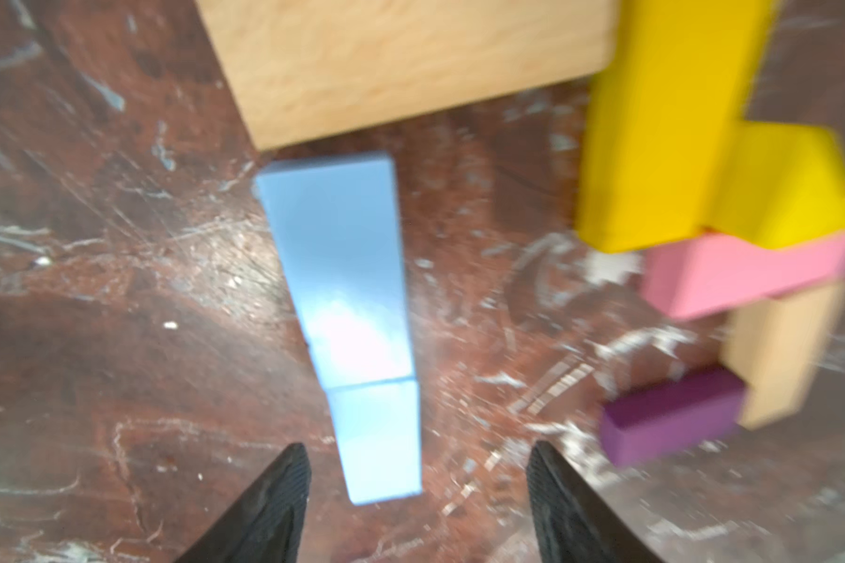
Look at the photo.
The left/right gap between the gripper fingers and the purple brick at pixel (673, 418) measures 110 mm right.
Along the gripper's own axes, the yellow wedge is offset from the fingertips by 83 mm right, 73 mm up and 11 mm forward.
Relative to the gripper's fingertips, the pink brick at pixel (746, 273) is positioned 104 mm right, 45 mm up and 28 mm forward.
In its own frame, the gripper should go toward the tan brick at pixel (410, 64) by 2 mm left and 95 mm up.
For alignment with the yellow brick at pixel (654, 123), the direction of travel is right.
